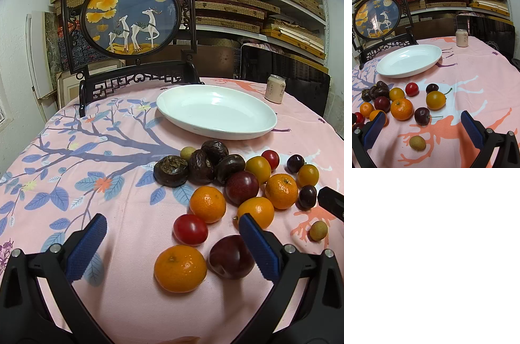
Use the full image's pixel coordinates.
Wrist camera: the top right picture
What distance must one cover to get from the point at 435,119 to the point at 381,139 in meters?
0.11

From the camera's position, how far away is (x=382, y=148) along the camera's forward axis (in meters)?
0.11

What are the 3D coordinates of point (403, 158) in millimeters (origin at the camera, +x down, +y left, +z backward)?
(118, 46, -100)

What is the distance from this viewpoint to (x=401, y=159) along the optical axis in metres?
0.10

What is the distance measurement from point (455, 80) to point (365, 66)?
51.4cm

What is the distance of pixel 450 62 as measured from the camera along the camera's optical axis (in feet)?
1.02

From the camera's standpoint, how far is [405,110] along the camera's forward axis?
150 millimetres

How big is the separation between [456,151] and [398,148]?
95 mm

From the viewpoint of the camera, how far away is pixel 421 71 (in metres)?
0.25

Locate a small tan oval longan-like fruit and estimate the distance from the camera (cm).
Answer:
(417, 142), 11.0 cm

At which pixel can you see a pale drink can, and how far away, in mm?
[462,38], 399 mm

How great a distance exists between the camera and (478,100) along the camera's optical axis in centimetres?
18.0

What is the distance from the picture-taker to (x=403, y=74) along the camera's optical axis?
0.23m

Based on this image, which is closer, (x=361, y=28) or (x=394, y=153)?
(x=394, y=153)

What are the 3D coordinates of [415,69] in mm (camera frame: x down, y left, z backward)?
(-36, 53, -228)

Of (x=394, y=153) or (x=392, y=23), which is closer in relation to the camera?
(x=394, y=153)

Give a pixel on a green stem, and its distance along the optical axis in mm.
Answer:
(436, 117), 162 mm

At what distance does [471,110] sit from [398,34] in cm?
130.2

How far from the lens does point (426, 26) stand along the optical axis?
1.03 m

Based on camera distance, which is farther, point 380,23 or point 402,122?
point 380,23
